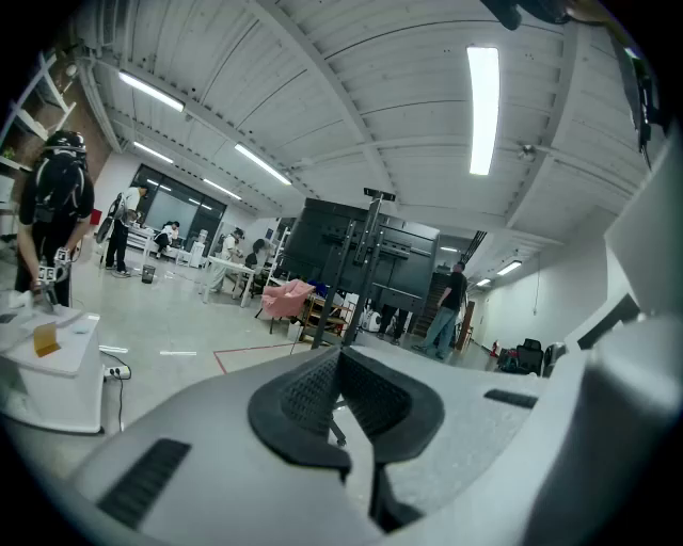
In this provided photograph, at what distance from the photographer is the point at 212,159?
2.855m

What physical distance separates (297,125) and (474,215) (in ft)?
11.324

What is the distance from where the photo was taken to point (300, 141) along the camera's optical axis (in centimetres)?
212.4

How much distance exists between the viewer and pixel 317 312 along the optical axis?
266.1cm

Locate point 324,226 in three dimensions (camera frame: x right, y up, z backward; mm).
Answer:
(-124, 347, -1234)

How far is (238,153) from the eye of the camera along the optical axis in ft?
8.599

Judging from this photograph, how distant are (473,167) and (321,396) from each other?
2130 millimetres

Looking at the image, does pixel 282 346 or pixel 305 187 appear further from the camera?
pixel 305 187

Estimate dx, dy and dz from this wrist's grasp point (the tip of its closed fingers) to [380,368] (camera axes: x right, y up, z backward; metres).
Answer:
(0.014, -0.002, 0.029)

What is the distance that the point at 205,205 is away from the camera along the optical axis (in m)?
4.340

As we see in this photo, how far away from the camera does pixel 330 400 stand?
89 mm

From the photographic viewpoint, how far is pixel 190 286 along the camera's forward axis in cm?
272.3

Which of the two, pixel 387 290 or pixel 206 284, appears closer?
pixel 387 290

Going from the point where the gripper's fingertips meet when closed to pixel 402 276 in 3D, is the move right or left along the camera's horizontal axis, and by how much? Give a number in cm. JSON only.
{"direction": "right", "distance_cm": 45.9}

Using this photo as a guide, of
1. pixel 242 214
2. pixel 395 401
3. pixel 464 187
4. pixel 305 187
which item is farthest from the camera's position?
pixel 242 214

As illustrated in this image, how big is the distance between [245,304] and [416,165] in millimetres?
4094

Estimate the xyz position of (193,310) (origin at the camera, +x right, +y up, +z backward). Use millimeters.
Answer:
(-2181, -596, -1871)

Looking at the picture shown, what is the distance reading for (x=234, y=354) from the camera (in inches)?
55.04

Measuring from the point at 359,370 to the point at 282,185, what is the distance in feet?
14.743

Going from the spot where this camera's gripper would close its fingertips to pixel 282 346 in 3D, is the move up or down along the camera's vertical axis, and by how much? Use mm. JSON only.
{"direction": "down", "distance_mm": 980}

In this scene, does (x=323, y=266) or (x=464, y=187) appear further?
(x=464, y=187)

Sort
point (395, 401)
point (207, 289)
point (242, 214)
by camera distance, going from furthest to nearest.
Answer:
point (242, 214), point (207, 289), point (395, 401)

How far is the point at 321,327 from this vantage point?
1.078m

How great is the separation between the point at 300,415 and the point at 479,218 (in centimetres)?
377.4

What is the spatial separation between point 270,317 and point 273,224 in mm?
3540

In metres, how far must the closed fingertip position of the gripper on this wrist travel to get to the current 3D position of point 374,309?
3.636

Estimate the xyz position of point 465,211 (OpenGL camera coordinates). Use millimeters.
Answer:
(2430, 1154, -2576)
